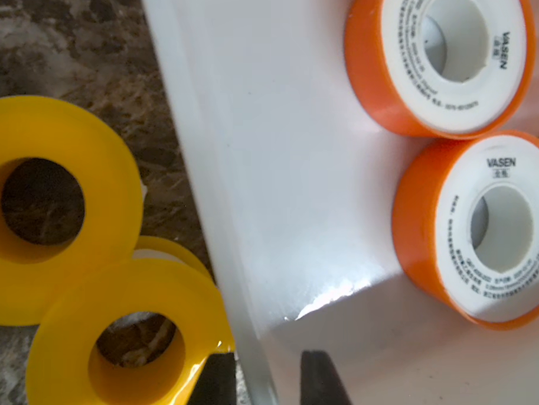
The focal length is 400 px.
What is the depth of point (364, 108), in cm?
16.0
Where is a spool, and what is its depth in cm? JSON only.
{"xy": [513, 250], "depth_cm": 16.1}
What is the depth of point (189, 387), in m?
0.120
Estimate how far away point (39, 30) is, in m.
0.130
